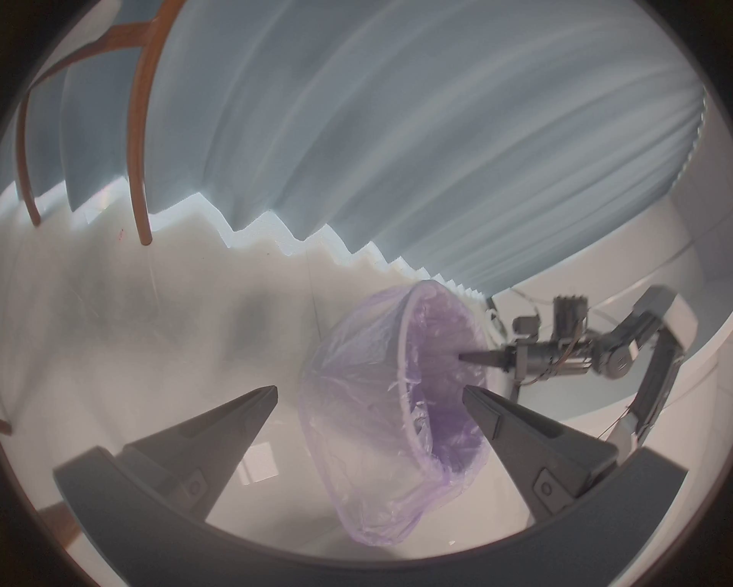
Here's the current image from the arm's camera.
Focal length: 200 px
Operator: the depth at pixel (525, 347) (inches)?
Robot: Somewhere near 9 inches.
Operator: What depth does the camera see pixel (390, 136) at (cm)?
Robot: Looks like 29 centimeters.
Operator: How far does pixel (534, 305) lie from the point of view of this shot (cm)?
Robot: That's 171 centimeters.
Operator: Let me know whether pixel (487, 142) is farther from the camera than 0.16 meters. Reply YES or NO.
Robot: YES.
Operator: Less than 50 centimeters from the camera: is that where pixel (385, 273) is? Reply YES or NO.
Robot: NO.
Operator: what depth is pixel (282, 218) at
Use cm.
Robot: 49 centimeters, roughly.
